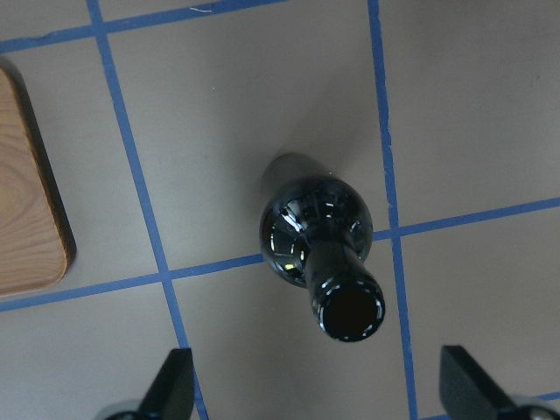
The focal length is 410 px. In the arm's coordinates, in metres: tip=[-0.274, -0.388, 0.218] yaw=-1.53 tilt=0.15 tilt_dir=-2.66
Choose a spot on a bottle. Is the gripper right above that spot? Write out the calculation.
Bottle: pixel (316, 222)
Spot straight below the gripper: (295, 276)
Gap right in the image ≈ 0.012 m
Gap up in the image ≈ 0.033 m
Image right, in the arm's axes = (cos(yaw), sin(yaw)) = (cos(-1.53), sin(-1.53)) = (0.041, -0.999)
Image up, in the arm's axes = (-sin(yaw), cos(yaw)) = (0.999, 0.041)
Move = gap right × image right + gap up × image up = 0.012 × (0.041, -0.999) + 0.033 × (0.999, 0.041) = (0.033, -0.011) m
Target = tip + move = (-0.274, -0.388) + (0.033, -0.011) = (-0.241, -0.399) m
Distance to move = √(0.033² + (-0.011)²) = 0.035 m
Lined up (within 0.02 m)? 0.035 ≥ 0.02, so no
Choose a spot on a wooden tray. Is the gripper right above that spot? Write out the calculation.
Wooden tray: pixel (36, 242)
Spot straight below the gripper: (295, 276)
Gap right in the image ≈ -0.240 m
Gap up in the image ≈ -0.026 m (as if seen from straight overhead; perspective puts the point's pixel above the landing spot)
Image right, in the arm's axes = (cos(yaw), sin(yaw)) = (cos(-1.53), sin(-1.53)) = (0.041, -0.999)
Image up, in the arm's axes = (-sin(yaw), cos(yaw)) = (0.999, 0.041)
Move = gap right × image right + gap up × image up = -0.240 × (0.041, -0.999) + (-0.026) × (0.999, 0.041) = (-0.036, 0.239) m
Target = tip + move = (-0.274, -0.388) + (-0.036, 0.239) = (-0.310, -0.149) m
Distance to move = √((-0.036)² + 0.239²) = 0.242 m
Lined up (within 0.02 m)? 0.242 ≥ 0.02, so no
